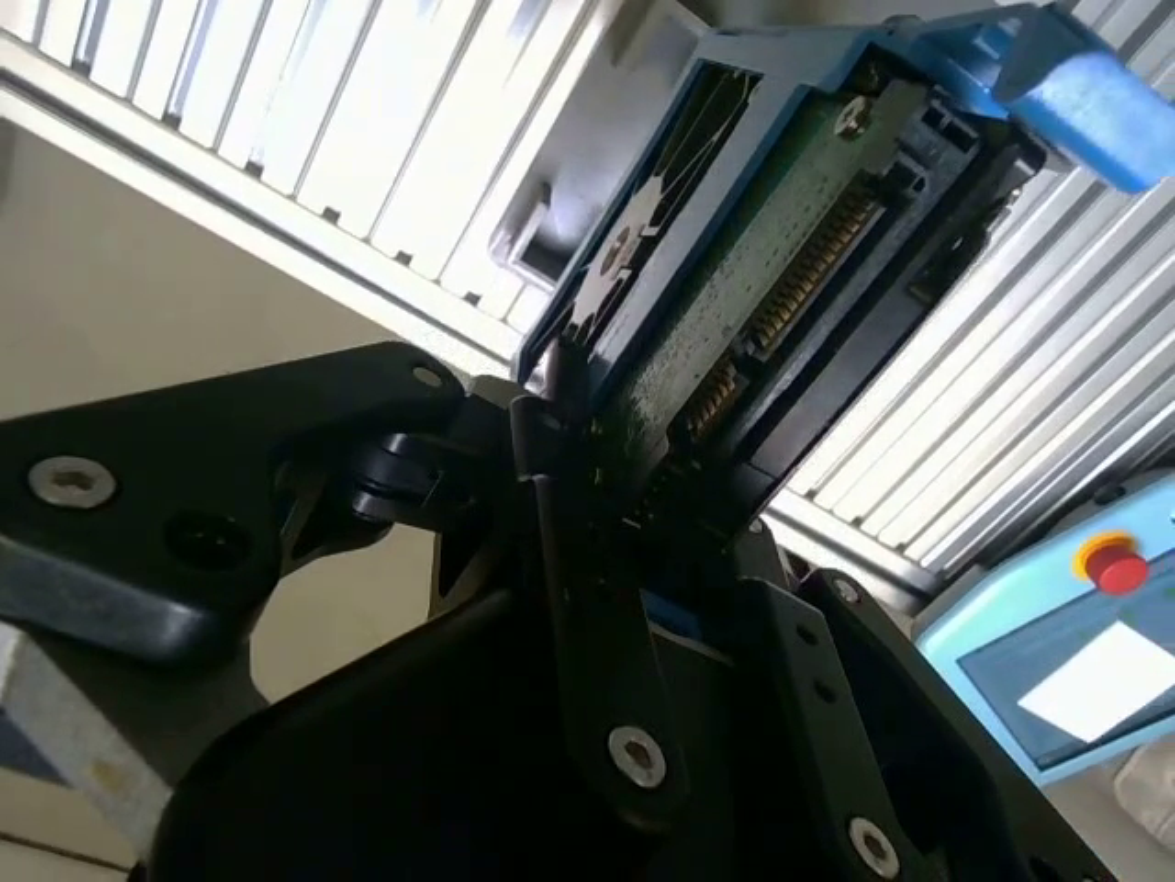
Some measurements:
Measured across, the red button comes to 1 inch.
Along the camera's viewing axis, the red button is 16 inches out.
